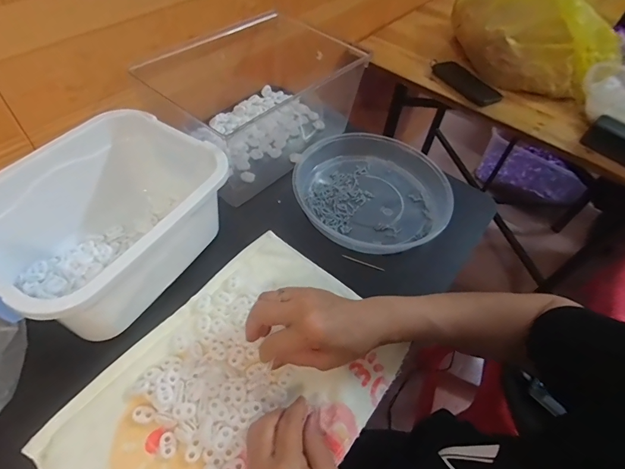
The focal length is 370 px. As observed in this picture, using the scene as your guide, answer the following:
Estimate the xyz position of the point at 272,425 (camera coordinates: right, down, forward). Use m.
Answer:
(-0.036, 0.169, 0.328)

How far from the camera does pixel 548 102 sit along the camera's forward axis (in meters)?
0.853

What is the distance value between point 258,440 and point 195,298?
186 millimetres

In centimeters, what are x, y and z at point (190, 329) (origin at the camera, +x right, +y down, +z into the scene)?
(-13.8, 10.7, 42.0)

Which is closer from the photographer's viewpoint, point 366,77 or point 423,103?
point 423,103

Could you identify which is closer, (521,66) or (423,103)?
(521,66)

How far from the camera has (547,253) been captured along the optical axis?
1735mm

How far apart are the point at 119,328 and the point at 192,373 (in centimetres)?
9.9

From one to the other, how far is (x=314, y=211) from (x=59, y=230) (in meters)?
0.332

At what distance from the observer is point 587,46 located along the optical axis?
84.4 centimetres

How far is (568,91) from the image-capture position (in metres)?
0.863

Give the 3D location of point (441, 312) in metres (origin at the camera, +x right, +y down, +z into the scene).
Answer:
(0.136, 0.082, 0.389)

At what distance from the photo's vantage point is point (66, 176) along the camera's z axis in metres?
0.458

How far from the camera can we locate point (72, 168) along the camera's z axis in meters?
0.460

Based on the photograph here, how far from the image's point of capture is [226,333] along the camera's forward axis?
0.414 meters

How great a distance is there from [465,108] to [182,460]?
2.708 ft

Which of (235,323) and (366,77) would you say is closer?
(235,323)

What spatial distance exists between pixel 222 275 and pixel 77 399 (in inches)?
7.69

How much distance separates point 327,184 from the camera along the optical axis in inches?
23.07

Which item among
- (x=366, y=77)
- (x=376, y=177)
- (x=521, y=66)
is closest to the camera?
(x=376, y=177)

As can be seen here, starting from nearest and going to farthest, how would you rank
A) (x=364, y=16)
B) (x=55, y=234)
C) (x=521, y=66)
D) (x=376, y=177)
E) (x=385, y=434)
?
(x=55, y=234) → (x=385, y=434) → (x=376, y=177) → (x=521, y=66) → (x=364, y=16)

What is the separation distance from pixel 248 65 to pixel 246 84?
1.40 inches

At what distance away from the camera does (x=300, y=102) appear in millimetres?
713
